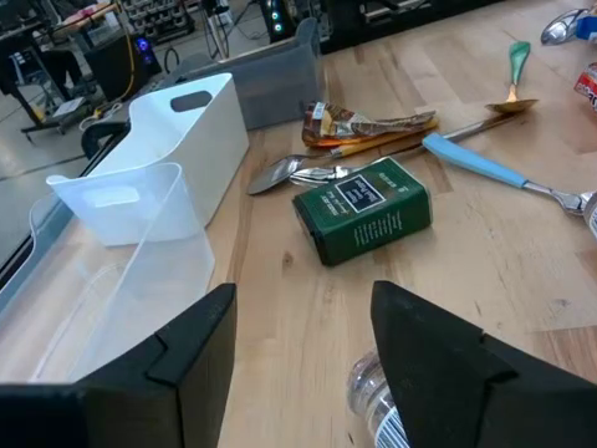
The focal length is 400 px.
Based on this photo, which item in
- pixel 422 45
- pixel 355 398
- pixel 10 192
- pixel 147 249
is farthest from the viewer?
pixel 10 192

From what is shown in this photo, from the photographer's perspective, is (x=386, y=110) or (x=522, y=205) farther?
(x=386, y=110)

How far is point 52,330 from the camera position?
0.31 m

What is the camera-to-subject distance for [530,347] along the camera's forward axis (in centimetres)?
20.3

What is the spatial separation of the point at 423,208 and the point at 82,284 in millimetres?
294

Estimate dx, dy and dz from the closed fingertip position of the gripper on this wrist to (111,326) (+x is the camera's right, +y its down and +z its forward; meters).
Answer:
(-0.090, 0.028, 0.073)

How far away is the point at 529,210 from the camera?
0.899 ft

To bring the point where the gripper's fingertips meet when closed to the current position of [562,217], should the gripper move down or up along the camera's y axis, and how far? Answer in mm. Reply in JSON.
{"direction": "up", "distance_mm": 24}

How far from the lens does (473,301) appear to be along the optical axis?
0.23 m

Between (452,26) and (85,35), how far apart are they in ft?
17.57

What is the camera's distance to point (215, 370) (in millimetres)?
79

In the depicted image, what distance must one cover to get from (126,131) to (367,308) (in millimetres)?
514

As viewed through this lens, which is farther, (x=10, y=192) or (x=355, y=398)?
(x=10, y=192)

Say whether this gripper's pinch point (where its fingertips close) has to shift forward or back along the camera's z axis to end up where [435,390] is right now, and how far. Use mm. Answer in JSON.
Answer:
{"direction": "back", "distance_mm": 35}

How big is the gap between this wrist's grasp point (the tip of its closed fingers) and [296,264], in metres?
0.18

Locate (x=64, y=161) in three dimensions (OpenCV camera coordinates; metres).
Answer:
(-2.164, -0.580, 3.554)

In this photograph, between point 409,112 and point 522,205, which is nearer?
point 522,205

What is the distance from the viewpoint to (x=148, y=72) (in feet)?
15.55

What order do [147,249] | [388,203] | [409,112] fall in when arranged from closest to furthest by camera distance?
[147,249] → [388,203] → [409,112]

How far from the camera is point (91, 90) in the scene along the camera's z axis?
4.72m

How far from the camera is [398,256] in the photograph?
273mm

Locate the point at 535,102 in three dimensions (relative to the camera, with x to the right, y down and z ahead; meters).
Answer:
(0.201, -0.103, 0.357)

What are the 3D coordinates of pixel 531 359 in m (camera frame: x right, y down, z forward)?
(0.038, 0.022, 0.068)

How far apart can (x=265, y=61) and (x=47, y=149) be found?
4387 millimetres

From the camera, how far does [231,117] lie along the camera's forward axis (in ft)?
1.40

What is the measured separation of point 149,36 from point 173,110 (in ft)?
18.31

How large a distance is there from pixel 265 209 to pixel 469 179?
16.7 cm
